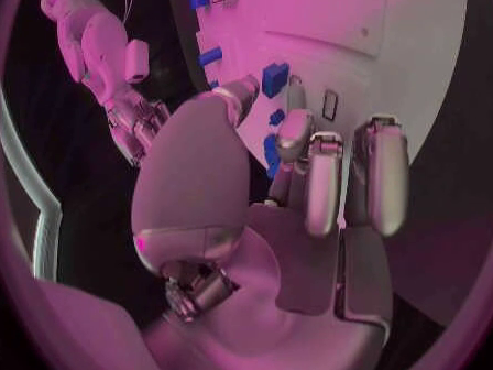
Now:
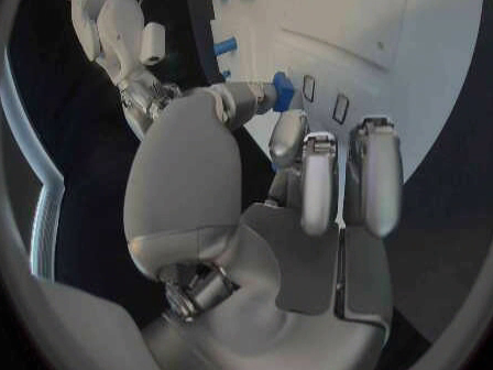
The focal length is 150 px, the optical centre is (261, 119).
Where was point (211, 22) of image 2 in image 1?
[197, 34]
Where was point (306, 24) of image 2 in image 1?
[287, 23]
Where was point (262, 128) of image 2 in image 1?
[254, 131]
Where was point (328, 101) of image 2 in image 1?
[316, 99]
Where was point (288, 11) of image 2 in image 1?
[269, 12]
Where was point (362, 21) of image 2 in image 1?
[344, 10]
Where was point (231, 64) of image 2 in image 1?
[218, 73]
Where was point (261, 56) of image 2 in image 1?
[246, 62]
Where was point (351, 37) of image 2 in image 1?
[334, 29]
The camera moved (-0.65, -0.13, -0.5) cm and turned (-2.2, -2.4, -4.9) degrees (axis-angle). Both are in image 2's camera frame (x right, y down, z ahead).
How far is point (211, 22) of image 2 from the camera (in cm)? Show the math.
Same point in image 1: (197, 34)
Lens distortion: too large to triangulate
Estimated depth ≈ 32.4 cm
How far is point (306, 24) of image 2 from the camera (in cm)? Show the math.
Same point in image 1: (287, 23)
Lens distortion: too large to triangulate
Estimated depth ≈ 11.6 cm
